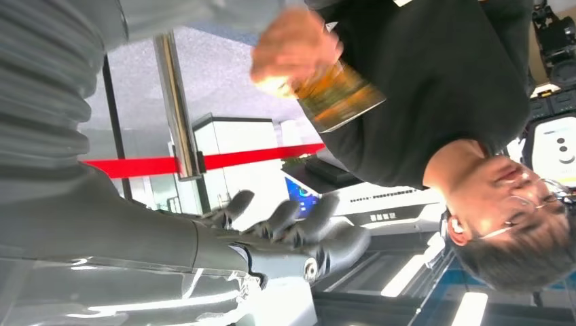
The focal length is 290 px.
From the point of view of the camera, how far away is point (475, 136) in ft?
1.750

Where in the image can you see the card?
(337,97)

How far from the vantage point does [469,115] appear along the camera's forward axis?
0.532 meters

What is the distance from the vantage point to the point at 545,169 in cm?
149.6

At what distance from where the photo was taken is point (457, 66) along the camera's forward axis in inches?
20.91

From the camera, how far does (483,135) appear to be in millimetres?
533

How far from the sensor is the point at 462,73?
0.531 m

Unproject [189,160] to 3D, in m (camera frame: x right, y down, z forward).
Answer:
(-0.266, -0.017, 0.794)

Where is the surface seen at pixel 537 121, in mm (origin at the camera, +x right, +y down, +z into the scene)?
(1306, -234, 1507)

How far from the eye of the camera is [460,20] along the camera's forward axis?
533 mm

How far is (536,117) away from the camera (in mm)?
1541
